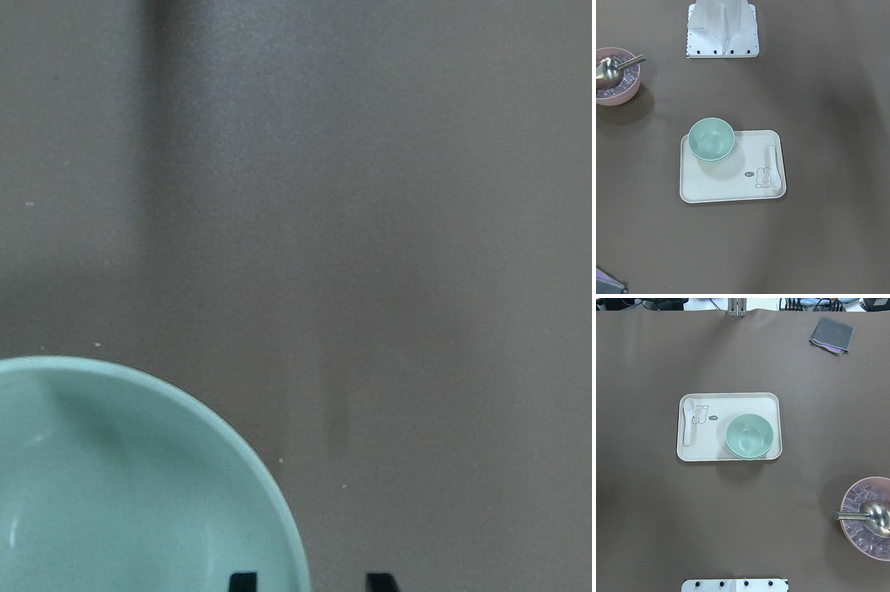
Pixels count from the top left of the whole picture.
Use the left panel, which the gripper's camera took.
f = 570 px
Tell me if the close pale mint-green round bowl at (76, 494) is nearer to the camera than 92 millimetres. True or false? false
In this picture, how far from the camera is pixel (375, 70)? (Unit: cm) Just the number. 21.3
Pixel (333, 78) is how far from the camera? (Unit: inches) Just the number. 8.3
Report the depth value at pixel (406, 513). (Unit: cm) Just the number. 20.9
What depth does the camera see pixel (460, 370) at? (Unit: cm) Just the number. 21.3
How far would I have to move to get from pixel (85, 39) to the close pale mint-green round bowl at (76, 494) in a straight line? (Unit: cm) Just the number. 16.1
